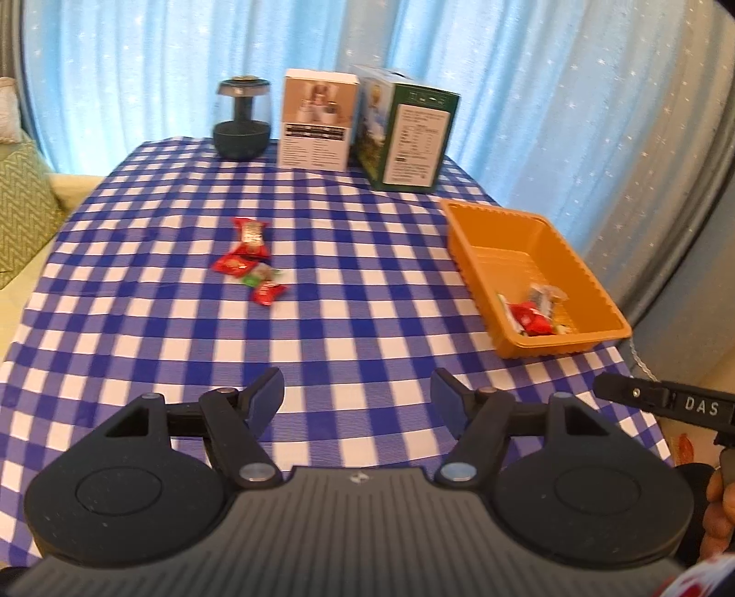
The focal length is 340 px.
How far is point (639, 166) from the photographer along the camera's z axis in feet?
2.674

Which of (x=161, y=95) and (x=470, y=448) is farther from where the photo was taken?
(x=161, y=95)

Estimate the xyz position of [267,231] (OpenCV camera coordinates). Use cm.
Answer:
(-12.6, -8.3, 46.2)

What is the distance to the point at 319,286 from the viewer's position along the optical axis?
403 mm

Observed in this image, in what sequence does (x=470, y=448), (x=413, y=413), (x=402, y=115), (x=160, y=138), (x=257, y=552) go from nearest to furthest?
(x=257, y=552) → (x=470, y=448) → (x=413, y=413) → (x=402, y=115) → (x=160, y=138)

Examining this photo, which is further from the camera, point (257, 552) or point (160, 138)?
point (160, 138)

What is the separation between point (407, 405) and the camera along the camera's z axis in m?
0.307

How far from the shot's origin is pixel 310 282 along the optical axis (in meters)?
0.405

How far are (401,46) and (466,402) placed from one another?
0.916 m

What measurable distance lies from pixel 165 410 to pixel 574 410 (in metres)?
0.113

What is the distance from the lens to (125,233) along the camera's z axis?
0.409 m

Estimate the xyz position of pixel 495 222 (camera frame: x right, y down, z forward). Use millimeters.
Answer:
(217, -109, 507)

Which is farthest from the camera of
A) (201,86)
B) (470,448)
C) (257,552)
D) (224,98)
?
(201,86)

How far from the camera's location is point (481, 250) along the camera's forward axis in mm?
521

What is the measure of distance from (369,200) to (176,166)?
0.390 m

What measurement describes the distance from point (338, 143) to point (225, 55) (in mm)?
481

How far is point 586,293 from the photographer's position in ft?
1.357

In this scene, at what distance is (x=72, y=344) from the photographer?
271mm

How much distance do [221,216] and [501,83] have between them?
798 mm

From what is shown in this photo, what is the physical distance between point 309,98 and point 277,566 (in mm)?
638

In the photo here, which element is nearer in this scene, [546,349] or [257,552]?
[257,552]

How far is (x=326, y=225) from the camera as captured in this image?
0.494m

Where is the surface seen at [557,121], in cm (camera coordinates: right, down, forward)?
(55.5, -47.0, 75.3)
